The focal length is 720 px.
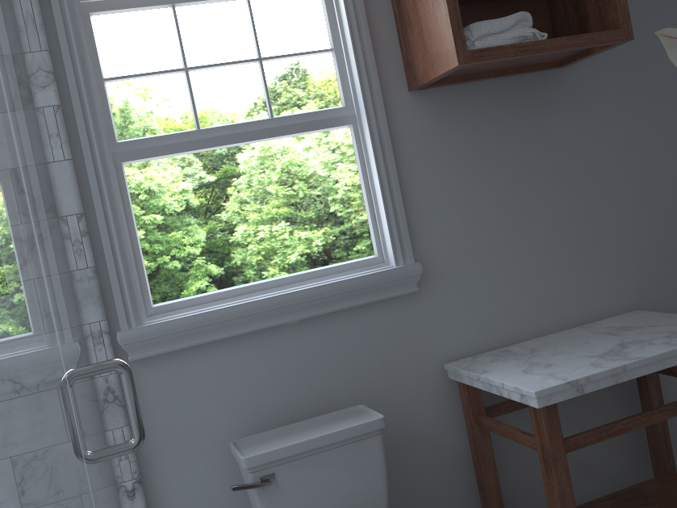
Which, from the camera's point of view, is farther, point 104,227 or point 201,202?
point 201,202

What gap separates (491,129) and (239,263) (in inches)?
478

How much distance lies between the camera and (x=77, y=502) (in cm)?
100

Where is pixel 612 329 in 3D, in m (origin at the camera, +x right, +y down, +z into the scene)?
(0.95, 0.26, 2.52)

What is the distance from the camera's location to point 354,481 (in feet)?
6.96

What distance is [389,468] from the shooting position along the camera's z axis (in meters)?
2.44

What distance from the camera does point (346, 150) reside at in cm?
1491

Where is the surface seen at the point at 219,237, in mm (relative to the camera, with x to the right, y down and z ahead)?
(-2428, -328, 14458)

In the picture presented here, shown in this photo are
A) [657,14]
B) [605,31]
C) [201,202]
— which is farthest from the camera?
[201,202]

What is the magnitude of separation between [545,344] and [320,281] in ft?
2.66

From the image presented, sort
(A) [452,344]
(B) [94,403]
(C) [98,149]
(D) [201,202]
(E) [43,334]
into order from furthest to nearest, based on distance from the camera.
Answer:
(D) [201,202] > (A) [452,344] > (C) [98,149] > (B) [94,403] > (E) [43,334]

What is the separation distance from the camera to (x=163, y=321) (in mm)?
2156

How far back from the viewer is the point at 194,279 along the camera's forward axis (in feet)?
46.8

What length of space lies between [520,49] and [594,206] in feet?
2.59

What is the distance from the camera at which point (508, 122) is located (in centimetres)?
260

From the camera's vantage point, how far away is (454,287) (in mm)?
2526

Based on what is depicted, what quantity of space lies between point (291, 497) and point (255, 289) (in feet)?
2.16

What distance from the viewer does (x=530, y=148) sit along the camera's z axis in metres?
2.63

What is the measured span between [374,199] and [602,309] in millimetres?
986

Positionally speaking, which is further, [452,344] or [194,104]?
[452,344]

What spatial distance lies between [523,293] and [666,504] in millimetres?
841

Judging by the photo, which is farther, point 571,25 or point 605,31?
point 571,25

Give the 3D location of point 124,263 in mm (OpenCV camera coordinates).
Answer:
(-647, 29, 2142)
